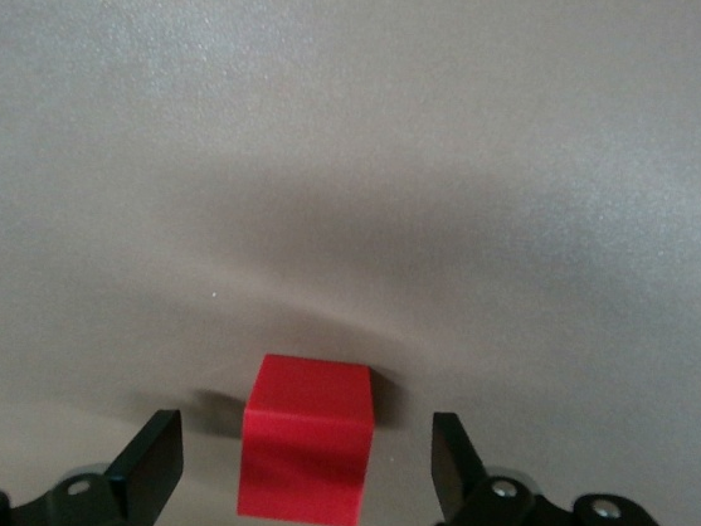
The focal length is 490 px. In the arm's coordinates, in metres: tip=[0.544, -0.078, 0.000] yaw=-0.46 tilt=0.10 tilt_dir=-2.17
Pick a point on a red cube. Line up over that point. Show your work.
Red cube: at (306, 456)
Spot straight below the gripper: (306, 449)
Gap right in the picture ≈ 0.004 m
Gap up in the picture ≈ 0.020 m
Picture right, in the arm's axes = (cos(yaw), sin(yaw)) = (cos(-0.46), sin(-0.46)) = (0.896, -0.444)
Picture up, in the arm's axes = (-sin(yaw), cos(yaw)) = (0.444, 0.896)
Move = gap right × picture right + gap up × picture up = 0.004 × (0.896, -0.444) + 0.020 × (0.444, 0.896) = (0.012, 0.016) m
Goal = tip + move = (0.544, -0.078) + (0.012, 0.016) = (0.556, -0.062) m
Length of the move = √(0.012² + 0.016²) = 0.02000 m
Lined up before moving (within 0.02 m)? 0.02000 ≥ 0.02, so no
